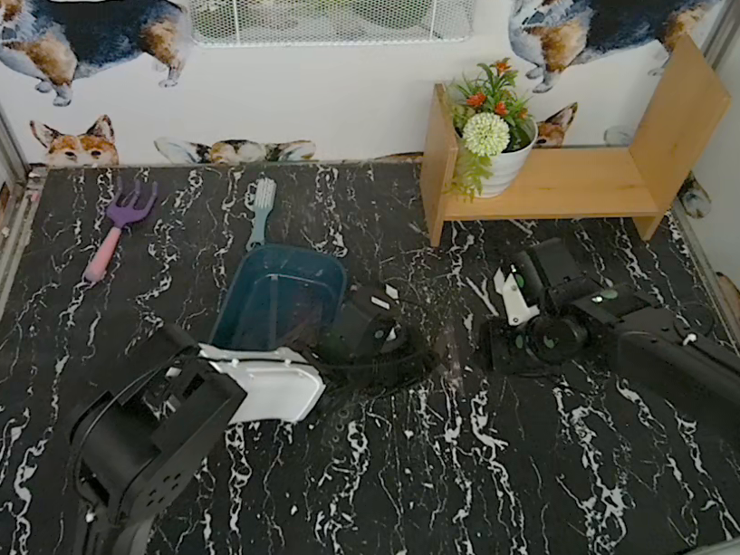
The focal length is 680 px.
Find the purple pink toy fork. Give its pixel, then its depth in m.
(120, 213), 1.171 m
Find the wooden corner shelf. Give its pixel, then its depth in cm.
(639, 181), 111.6 cm
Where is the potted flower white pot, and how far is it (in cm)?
(494, 129), 95.8 cm
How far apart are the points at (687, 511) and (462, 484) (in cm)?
28.2
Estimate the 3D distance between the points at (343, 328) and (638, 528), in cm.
46.0
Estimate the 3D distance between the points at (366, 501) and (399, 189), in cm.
54.9
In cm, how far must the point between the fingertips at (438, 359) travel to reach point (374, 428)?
12.9
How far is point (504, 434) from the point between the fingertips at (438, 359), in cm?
13.2
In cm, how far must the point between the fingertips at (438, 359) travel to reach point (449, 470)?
14.3
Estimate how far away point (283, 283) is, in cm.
106.7
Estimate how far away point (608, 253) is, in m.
1.115
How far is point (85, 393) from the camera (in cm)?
95.9
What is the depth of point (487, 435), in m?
0.912
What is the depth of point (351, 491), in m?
0.866
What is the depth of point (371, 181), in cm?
122.5
